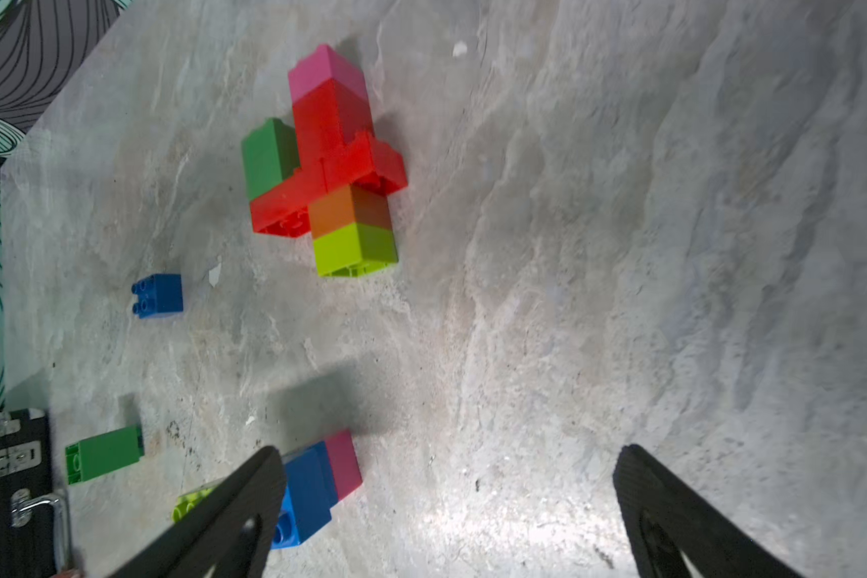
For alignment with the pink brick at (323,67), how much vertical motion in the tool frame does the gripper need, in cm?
up by 9.9 cm
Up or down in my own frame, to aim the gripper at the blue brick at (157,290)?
down
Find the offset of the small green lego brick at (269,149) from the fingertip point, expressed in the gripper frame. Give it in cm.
left by 11.1 cm, then up by 5.6 cm, then forward by 16.0 cm
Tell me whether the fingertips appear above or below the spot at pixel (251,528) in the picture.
above
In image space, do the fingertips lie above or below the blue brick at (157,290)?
below
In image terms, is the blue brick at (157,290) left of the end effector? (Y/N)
Y
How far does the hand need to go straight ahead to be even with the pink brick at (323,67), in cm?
about 16.2 cm
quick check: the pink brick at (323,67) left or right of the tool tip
left
